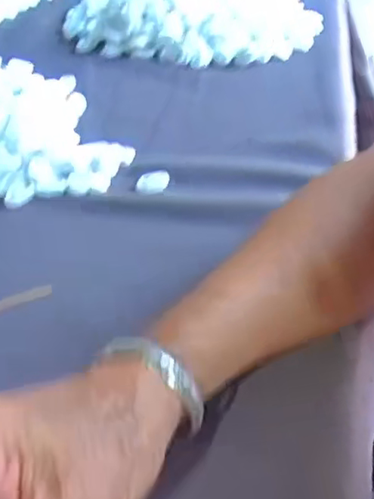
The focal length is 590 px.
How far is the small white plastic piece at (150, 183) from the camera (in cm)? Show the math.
Edge pixels: (134, 186), (170, 180)
Real size ~ 2.6 cm
Size in pixels = sqrt((170 - 134)**2 + (186 - 180)**2) = 36 px
Depth = focal length * real size / size in pixels = 590 * 2.6 / 36 = 42.6 cm
